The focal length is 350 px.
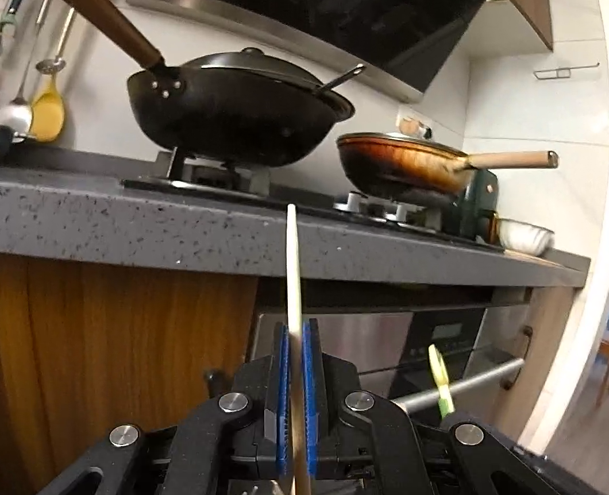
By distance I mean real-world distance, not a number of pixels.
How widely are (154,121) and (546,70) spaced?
123.6 cm

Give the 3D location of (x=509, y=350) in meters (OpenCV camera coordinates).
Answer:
(0.408, 0.203, 0.600)

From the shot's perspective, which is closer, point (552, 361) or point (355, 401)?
point (355, 401)

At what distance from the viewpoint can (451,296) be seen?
0.492 metres

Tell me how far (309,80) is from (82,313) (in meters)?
0.383

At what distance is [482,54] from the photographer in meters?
1.124

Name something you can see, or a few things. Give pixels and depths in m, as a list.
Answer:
- chopstick [295, 281]: 0.142 m

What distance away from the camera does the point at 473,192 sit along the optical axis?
101.3cm

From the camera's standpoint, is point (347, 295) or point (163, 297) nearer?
point (163, 297)

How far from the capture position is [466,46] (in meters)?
1.116

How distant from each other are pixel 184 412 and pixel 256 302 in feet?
0.387

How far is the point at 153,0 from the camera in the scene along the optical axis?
57.7 centimetres

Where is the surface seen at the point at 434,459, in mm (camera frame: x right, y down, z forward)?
(28, 46, 63)

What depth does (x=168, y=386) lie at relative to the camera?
0.857ft

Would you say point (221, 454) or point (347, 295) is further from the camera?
point (347, 295)

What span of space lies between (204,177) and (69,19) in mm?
488

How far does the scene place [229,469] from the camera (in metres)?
0.062

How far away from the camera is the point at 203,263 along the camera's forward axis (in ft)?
0.753
